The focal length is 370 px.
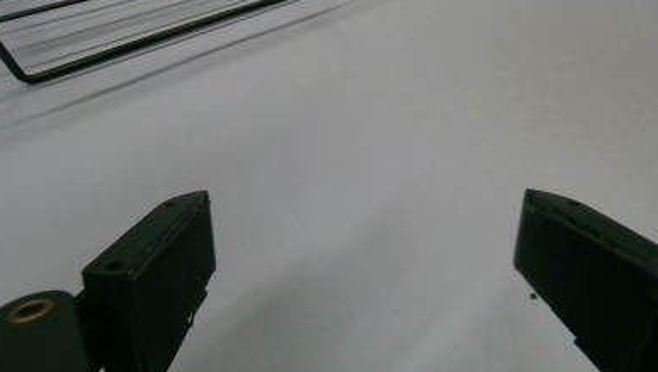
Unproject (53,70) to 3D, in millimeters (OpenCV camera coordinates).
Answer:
(-142, -60, 188)

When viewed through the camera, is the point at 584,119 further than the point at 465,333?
Yes

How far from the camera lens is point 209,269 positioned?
8.8cm

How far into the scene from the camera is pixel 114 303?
6.0 centimetres

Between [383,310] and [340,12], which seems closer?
[383,310]

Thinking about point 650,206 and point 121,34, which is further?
point 121,34

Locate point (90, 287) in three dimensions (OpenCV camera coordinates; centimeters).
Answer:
(-3.9, 1.7, 6.0)

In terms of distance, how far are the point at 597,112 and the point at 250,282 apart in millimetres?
219

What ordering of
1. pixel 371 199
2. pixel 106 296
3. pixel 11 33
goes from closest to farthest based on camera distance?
pixel 106 296
pixel 371 199
pixel 11 33

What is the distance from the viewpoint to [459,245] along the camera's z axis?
0.155 metres

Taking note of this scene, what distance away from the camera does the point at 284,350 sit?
12.4cm

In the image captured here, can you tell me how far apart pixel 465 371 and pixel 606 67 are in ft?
0.769

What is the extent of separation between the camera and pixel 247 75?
0.672ft

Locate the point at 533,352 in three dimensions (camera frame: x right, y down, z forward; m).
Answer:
(0.073, 0.060, 0.132)

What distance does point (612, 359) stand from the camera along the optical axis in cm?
6.8

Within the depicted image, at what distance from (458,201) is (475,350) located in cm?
6.5

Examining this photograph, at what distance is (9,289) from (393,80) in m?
0.199

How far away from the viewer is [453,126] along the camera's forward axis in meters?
0.197

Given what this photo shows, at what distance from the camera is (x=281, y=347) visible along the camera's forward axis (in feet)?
0.408

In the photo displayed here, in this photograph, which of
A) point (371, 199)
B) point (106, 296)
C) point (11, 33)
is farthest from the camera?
point (11, 33)

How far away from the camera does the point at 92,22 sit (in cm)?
21.9

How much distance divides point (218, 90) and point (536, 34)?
0.739 ft

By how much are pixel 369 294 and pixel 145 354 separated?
8.9cm
